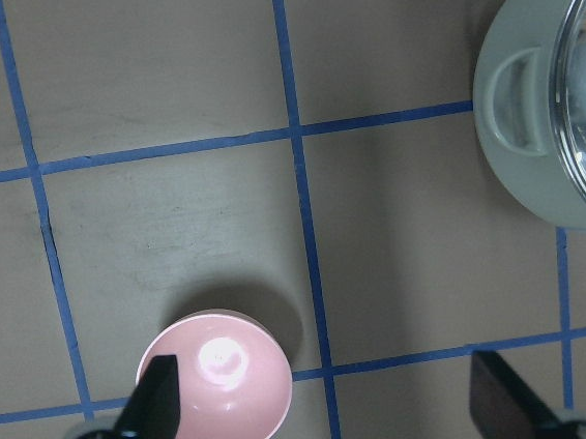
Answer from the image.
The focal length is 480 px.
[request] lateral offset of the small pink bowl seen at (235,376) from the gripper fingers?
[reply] The lateral offset of the small pink bowl from the gripper fingertips is 5.9 cm to the left.
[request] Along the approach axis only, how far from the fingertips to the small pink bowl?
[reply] Only counting the approach direction, the small pink bowl is forward of the fingertip plane by 28.7 cm.
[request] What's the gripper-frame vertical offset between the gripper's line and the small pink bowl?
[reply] In gripper coordinates, the vertical delta from the gripper's pointing axis to the small pink bowl is 15.1 cm down.
